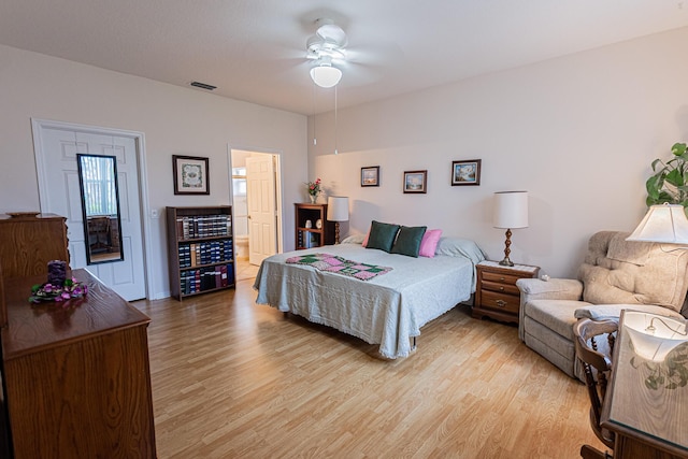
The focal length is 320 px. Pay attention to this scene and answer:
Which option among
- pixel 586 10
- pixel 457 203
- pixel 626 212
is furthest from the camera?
pixel 457 203

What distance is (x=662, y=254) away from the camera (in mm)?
2449

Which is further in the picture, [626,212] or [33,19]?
[626,212]

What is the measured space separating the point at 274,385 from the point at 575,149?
351 centimetres

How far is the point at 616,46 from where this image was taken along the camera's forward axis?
293 cm

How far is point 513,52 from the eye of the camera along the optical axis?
3115mm

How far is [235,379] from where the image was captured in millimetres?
2391

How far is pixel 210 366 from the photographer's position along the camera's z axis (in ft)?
8.46

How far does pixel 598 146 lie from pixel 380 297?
257cm

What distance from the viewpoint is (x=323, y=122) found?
5.53 metres

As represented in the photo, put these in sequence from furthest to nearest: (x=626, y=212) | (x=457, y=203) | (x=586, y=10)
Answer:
(x=457, y=203) → (x=626, y=212) → (x=586, y=10)

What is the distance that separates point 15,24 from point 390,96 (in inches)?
151

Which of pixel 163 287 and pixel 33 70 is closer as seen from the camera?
pixel 33 70

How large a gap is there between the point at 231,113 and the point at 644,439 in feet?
16.7

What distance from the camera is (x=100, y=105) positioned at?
3582 mm

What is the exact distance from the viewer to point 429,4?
2.31m

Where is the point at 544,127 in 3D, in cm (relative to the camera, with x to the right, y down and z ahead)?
(210, -107, 337)

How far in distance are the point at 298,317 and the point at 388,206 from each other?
6.84ft

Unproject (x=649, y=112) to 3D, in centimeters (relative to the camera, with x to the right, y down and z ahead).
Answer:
(268, -103, 282)

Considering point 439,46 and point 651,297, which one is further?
point 439,46

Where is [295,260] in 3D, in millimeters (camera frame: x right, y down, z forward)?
(-520, 331, 3422)

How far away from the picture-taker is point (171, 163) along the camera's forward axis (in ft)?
13.8

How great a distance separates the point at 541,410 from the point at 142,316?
2359mm
